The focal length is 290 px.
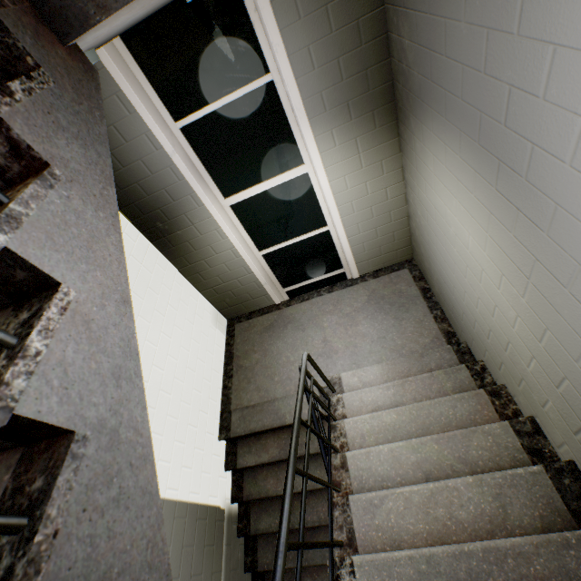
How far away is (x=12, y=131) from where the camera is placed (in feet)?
2.39

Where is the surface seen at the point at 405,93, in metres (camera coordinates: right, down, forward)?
(0.92, -1.58, 2.33)

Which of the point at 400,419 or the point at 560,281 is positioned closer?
the point at 560,281

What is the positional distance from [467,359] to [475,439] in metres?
1.00

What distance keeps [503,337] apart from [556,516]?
1018mm

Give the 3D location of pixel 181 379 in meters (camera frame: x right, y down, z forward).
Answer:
(-1.23, 1.00, 3.27)

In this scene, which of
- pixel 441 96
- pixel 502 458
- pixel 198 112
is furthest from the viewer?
pixel 198 112

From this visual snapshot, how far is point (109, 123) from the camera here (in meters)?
2.56

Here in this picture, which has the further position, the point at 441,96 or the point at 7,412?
the point at 441,96

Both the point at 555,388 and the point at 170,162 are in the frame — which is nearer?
the point at 555,388

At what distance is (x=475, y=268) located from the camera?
2131 mm

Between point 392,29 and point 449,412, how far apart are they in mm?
2983

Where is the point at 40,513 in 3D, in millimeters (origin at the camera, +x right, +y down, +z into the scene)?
(-470, 418, 545)

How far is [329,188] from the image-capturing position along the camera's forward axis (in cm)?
318

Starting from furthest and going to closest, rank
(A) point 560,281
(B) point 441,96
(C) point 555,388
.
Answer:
(B) point 441,96, (C) point 555,388, (A) point 560,281

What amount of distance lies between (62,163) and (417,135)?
2475 millimetres

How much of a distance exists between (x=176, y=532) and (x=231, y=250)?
291 centimetres

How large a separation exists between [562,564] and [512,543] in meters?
0.19

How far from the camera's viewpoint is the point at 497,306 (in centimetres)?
197

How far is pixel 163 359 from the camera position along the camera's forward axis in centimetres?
311

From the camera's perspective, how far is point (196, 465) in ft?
10.1

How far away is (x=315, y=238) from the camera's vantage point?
3.93 m

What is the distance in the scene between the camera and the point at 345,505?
1.96 metres
